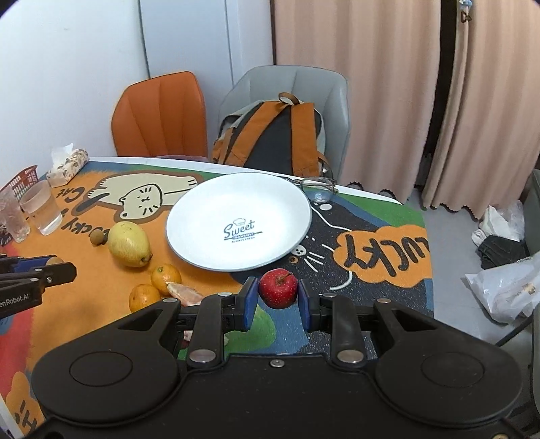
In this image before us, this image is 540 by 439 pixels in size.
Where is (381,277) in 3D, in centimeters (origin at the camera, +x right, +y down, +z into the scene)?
(13.8, 7.1, 30.6)

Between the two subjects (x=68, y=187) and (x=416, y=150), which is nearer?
(x=68, y=187)

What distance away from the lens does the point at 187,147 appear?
108.7 cm

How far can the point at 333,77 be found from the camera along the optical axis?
2.240 ft

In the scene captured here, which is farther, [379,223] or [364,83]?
[364,83]

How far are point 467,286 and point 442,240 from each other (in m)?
0.354

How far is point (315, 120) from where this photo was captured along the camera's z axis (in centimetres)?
67.9

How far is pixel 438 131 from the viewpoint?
124.8 centimetres

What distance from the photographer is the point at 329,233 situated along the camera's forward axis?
0.371 meters

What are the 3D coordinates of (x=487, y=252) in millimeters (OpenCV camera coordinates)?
(1288, 177, 1134)

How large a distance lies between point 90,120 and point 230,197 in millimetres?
942

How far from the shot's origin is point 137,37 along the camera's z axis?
87.6cm

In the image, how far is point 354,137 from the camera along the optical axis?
4.779 feet

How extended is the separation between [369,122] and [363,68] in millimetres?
335

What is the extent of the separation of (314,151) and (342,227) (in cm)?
34.9

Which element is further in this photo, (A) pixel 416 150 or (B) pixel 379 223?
(A) pixel 416 150

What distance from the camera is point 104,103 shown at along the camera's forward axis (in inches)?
33.96

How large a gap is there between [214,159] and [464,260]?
4.762ft

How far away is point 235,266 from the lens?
31.5 cm

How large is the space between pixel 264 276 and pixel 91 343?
0.334 ft

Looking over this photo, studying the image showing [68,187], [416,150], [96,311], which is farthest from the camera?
[416,150]

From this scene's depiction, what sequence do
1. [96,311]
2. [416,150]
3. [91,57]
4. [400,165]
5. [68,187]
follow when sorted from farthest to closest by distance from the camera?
[400,165], [416,150], [91,57], [68,187], [96,311]

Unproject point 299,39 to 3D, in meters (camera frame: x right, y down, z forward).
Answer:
(0.128, -1.037, 1.139)
